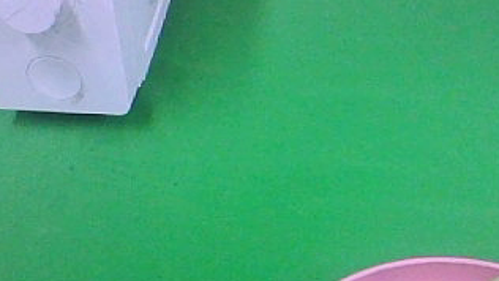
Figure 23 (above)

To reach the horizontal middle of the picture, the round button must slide right.
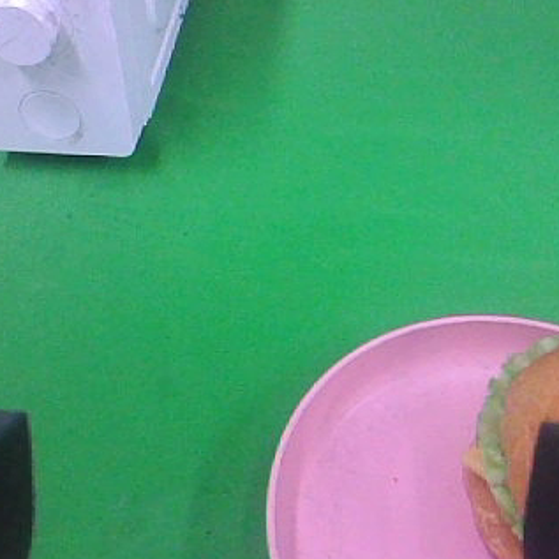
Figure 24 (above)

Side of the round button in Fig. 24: left.
